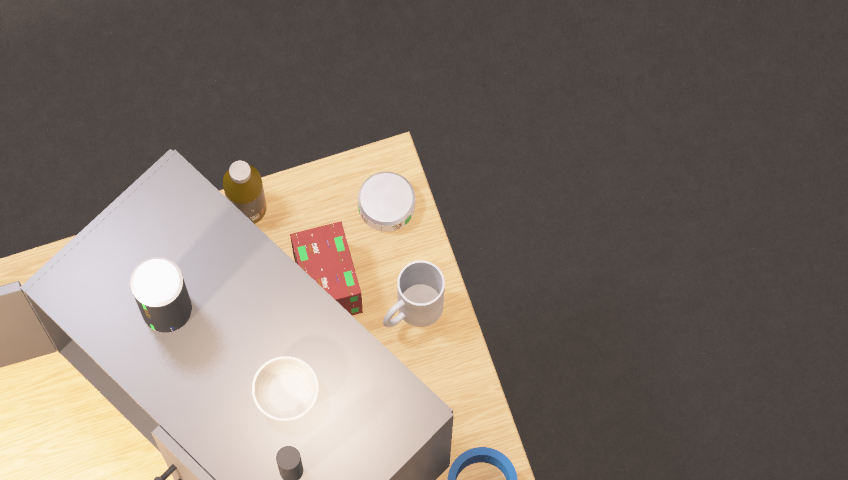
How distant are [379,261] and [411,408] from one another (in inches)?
16.66

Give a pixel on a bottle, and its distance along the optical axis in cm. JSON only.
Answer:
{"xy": [245, 190], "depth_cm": 298.2}

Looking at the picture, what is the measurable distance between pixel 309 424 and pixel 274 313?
157 millimetres

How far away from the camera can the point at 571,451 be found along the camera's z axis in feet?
12.67

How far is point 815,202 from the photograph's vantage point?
13.201 ft

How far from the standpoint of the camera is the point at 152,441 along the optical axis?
297.8cm

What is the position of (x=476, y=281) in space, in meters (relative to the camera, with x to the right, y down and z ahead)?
(0.099, 0.079, 3.967)

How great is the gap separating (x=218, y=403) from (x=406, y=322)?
431 mm

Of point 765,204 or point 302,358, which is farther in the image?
point 765,204

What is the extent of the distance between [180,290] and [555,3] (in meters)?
1.72

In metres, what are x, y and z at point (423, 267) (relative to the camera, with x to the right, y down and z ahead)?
(-0.001, 0.039, 2.988)

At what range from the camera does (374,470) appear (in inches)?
105.30

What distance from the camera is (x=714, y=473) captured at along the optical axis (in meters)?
3.85

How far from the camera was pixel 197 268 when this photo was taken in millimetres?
2762

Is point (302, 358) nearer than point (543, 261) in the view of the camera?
Yes

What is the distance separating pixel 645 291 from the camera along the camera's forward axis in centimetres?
396.3

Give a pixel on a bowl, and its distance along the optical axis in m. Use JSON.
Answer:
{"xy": [285, 388], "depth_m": 2.705}

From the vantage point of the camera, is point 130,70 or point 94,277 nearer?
point 94,277

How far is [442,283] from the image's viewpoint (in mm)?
2965
